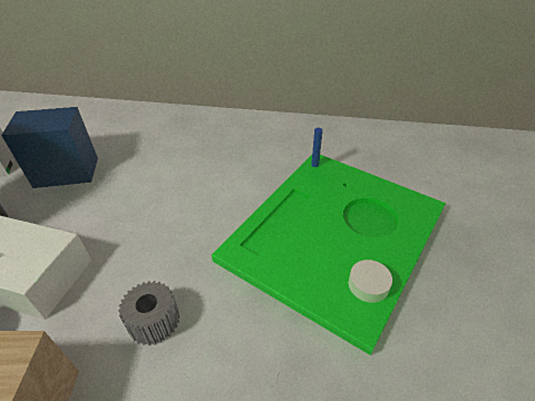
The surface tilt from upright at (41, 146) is 0°.
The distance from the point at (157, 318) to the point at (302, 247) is 0.116 meters.
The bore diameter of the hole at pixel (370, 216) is 0.046 meters.
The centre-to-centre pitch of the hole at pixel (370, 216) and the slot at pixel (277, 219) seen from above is 0.078 meters.
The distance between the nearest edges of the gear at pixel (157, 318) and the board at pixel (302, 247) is 0.043 meters.
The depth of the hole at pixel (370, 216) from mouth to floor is 0.006 meters.
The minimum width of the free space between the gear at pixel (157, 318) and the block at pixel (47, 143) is 0.153 meters.
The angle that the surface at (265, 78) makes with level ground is 90°.
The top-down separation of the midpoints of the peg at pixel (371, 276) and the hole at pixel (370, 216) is 0.068 meters.
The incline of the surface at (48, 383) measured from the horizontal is 90°.
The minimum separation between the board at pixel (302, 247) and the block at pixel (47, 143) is 0.156 meters.
